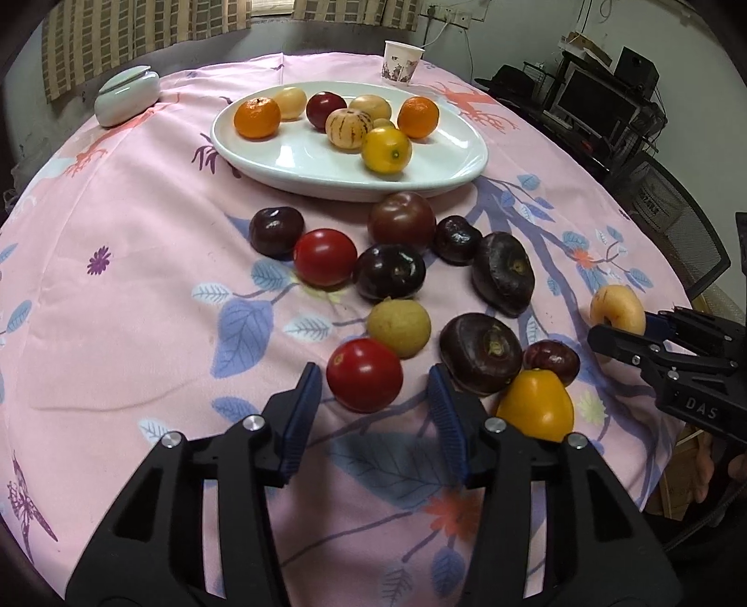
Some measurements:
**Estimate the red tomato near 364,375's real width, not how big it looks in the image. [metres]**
0.030 metres

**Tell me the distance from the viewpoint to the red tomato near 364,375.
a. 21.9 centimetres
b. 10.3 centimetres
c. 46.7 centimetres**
b

